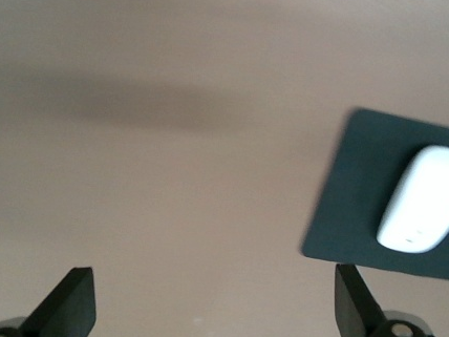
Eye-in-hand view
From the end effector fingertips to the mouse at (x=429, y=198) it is 0.25 m.
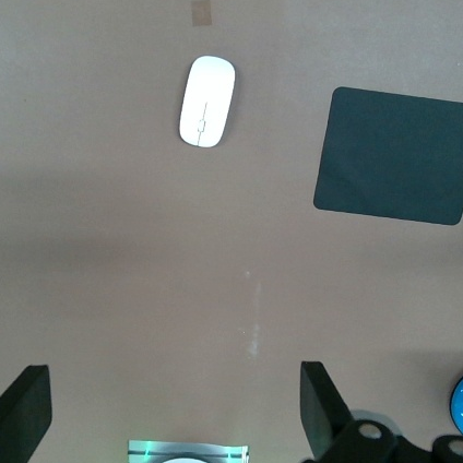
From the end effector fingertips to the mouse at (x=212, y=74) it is 0.43 m.
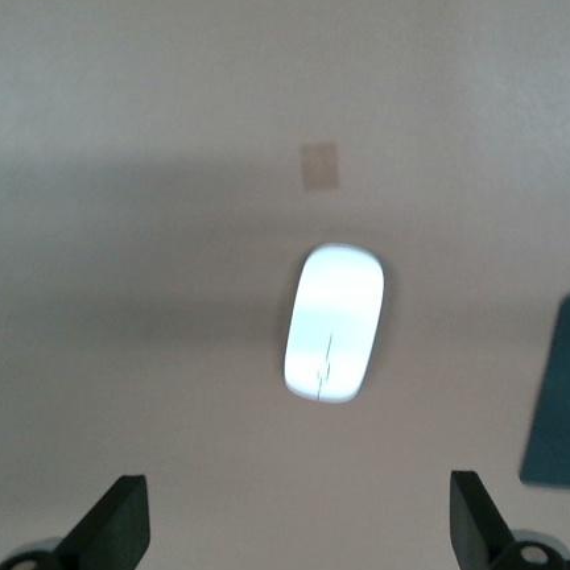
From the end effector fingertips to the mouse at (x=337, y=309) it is 0.20 m.
